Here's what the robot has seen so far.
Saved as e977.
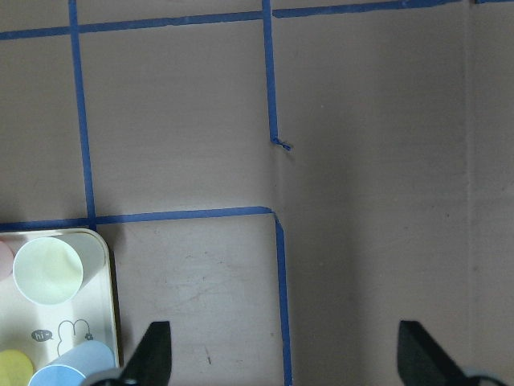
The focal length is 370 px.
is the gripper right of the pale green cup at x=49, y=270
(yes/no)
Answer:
Yes.
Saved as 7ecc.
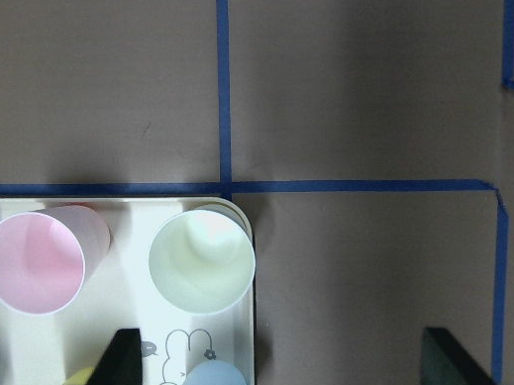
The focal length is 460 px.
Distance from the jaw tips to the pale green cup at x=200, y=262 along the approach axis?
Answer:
240 mm.
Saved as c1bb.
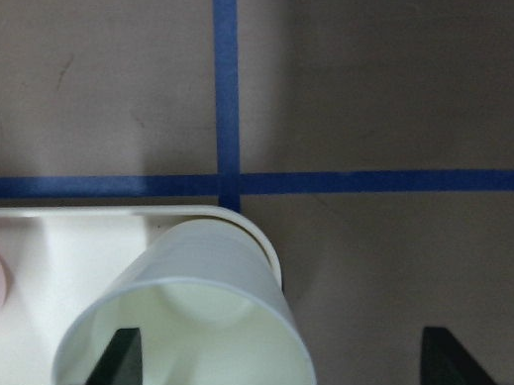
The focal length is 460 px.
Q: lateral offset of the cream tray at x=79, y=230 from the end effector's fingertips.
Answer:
Left: 90 mm.
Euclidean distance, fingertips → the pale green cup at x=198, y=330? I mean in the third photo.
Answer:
72 mm.
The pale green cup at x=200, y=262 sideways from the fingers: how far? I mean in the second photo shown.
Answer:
Left: 58 mm.
